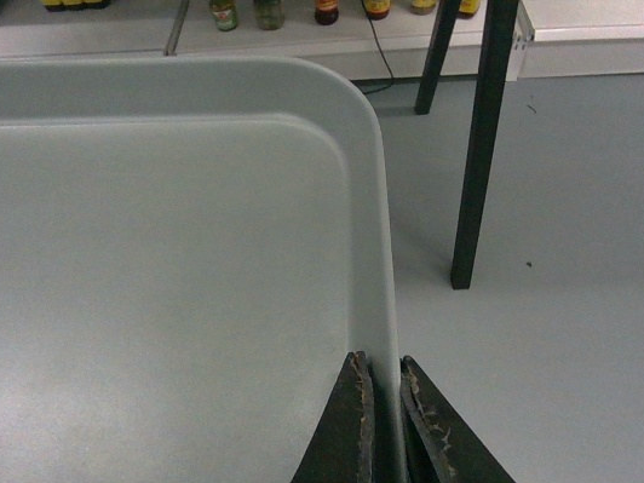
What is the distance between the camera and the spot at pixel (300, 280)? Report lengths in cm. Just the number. 11.9
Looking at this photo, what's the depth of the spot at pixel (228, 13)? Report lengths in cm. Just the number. 129.1
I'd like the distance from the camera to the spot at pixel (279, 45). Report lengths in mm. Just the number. 1271
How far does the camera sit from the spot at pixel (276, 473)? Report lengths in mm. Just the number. 93
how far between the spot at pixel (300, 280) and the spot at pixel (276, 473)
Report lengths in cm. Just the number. 4.4
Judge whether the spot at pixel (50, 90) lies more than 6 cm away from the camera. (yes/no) yes
